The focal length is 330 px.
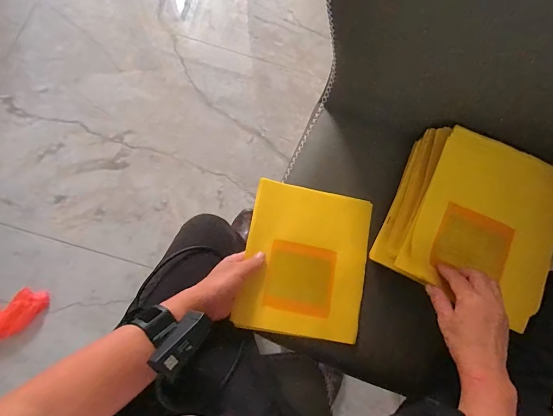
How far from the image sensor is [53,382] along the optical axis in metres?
0.292

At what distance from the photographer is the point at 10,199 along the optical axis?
1037 millimetres

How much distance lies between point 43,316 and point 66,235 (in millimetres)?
235

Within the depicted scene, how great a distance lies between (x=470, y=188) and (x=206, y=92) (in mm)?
905

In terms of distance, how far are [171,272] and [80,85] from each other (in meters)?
0.948

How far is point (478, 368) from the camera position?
339 mm

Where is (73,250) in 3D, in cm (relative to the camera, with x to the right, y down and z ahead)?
(-60.7, 13.0, 101.5)

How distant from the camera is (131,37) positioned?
116.4 cm

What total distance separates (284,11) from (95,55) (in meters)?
0.659

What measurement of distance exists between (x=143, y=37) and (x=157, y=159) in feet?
1.479

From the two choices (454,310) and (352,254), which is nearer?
(454,310)

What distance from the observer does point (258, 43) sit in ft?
3.851

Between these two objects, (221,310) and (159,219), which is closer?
(221,310)

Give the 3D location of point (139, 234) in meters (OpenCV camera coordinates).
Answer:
(-0.405, 0.080, 0.998)

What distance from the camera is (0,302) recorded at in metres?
0.931

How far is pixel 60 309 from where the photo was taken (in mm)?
959

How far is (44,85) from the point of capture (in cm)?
108.6

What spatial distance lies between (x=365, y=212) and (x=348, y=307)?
153 millimetres

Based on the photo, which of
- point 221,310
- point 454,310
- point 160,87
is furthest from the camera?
point 160,87

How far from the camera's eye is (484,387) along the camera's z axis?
1.072ft

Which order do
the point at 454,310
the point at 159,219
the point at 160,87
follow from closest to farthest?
the point at 454,310
the point at 159,219
the point at 160,87

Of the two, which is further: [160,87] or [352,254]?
[160,87]

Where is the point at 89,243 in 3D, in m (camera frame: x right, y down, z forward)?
(-0.558, 0.109, 1.014)
